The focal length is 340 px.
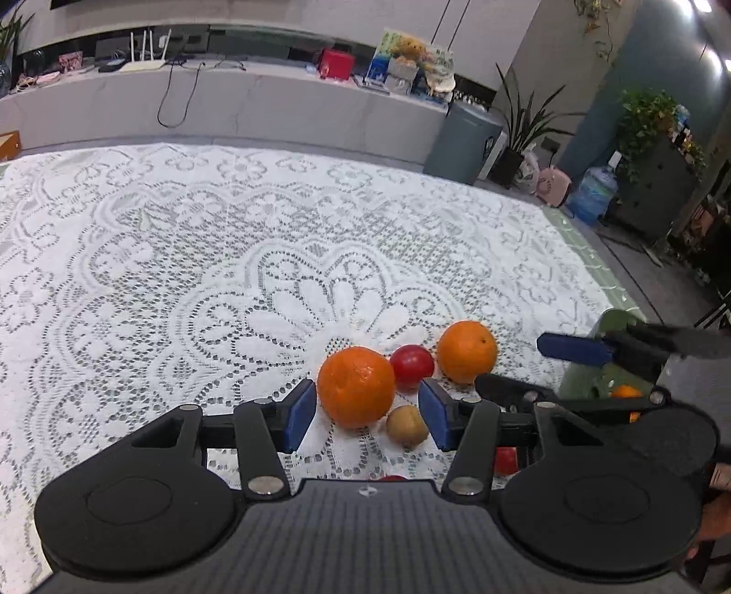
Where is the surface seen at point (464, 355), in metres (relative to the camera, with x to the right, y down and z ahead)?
(0.068, 0.035, 0.230)

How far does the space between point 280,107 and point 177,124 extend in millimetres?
448

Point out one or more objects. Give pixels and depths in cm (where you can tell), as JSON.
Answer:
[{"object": "lace cloth", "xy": [227, 256]}, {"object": "brown fruit", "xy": [406, 426], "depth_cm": 19.1}]

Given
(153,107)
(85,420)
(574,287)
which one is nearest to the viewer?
(85,420)

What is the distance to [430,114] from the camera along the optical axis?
1.38m

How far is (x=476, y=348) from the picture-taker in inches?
9.08

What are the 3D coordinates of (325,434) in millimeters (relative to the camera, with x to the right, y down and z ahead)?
(-25, 78, 195)

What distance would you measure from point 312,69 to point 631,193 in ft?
7.93

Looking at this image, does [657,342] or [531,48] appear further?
[531,48]

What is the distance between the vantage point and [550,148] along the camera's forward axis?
1949 mm

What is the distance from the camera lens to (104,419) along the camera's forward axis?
0.490ft

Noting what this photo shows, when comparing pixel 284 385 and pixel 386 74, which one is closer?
pixel 284 385

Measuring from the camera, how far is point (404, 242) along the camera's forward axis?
0.35m

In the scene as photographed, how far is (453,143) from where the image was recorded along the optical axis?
1.34 m

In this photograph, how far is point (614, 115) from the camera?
1703 millimetres

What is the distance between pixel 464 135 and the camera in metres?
1.29

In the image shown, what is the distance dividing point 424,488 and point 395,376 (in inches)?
6.39

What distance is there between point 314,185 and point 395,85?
4.423ft
